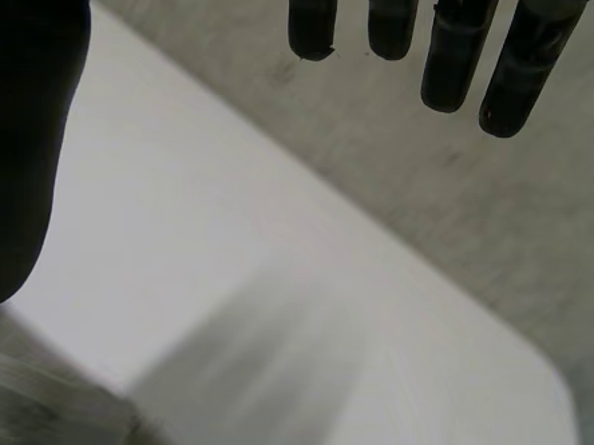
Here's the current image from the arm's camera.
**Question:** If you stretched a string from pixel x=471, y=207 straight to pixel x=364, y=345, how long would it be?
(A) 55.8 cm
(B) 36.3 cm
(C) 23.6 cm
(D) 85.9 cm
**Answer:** C

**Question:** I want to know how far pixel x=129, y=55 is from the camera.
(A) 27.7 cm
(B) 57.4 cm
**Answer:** B

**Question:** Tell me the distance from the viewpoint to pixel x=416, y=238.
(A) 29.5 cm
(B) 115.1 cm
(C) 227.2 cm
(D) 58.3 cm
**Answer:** D

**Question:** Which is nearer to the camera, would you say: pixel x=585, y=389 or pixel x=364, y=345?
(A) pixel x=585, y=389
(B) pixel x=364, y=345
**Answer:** B

